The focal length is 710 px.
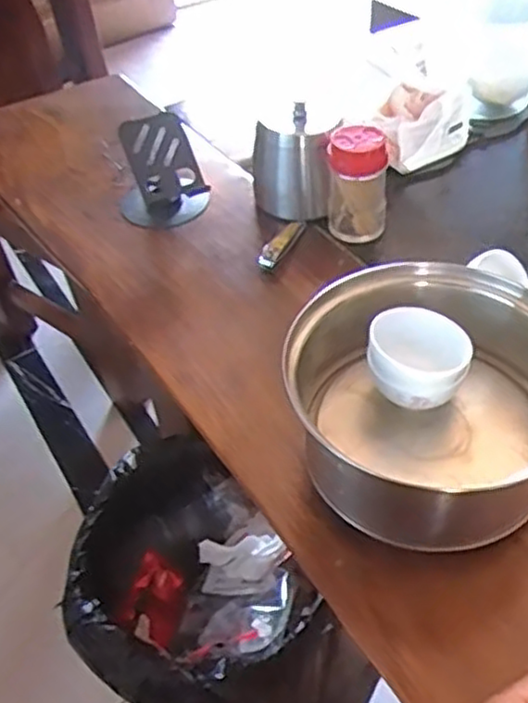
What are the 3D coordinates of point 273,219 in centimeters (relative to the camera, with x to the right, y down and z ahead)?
(0.9, -12.4, 65.5)

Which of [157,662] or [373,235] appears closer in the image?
[373,235]

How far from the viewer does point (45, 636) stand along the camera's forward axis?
43.02 inches

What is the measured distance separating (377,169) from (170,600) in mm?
522

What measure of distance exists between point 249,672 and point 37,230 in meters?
0.471

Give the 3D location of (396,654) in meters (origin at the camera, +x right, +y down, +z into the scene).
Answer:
(0.069, 0.157, 0.368)

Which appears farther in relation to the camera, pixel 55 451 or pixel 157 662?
pixel 55 451

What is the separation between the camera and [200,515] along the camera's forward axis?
869mm

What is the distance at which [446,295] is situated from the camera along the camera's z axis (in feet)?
1.384

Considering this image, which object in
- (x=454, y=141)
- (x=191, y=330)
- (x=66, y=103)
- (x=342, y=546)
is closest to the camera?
(x=342, y=546)

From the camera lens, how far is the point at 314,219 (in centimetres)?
64.4

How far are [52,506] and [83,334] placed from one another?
11.82 inches

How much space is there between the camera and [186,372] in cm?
51.8

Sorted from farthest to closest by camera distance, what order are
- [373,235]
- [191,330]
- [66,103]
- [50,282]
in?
[50,282]
[66,103]
[373,235]
[191,330]

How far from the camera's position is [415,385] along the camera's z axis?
41.3cm

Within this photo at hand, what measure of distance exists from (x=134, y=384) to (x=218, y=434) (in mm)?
864

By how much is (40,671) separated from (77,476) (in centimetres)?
34.7

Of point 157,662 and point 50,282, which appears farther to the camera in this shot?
point 50,282

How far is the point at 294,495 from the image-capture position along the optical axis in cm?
44.3

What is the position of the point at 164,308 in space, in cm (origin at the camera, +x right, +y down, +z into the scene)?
(-8.2, -3.6, 58.7)

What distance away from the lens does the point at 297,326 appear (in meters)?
0.426

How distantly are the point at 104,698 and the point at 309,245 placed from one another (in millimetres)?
761

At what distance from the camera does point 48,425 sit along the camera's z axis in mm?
1379
